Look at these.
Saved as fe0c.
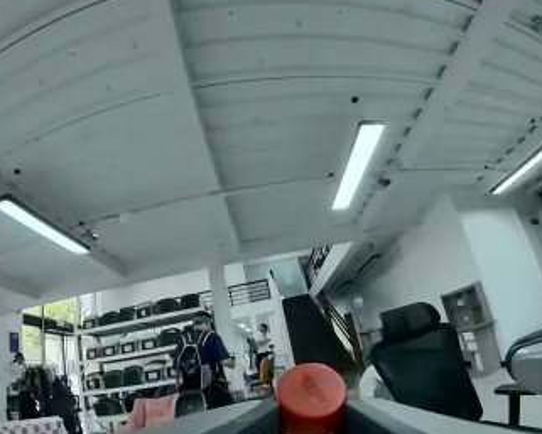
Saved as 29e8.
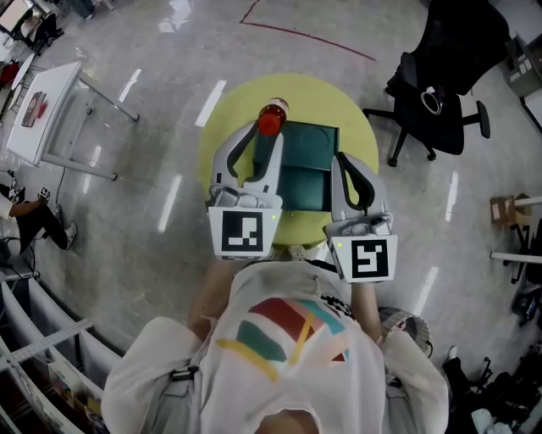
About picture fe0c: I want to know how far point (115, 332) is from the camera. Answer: 9.9 ft
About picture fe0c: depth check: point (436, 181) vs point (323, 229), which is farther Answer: point (323, 229)
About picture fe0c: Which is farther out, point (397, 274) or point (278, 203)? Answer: point (397, 274)
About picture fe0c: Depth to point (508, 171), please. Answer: 9.5 ft
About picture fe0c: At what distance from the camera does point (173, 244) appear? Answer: 11.6 ft
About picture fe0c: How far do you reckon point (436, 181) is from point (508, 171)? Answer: 4.0 ft
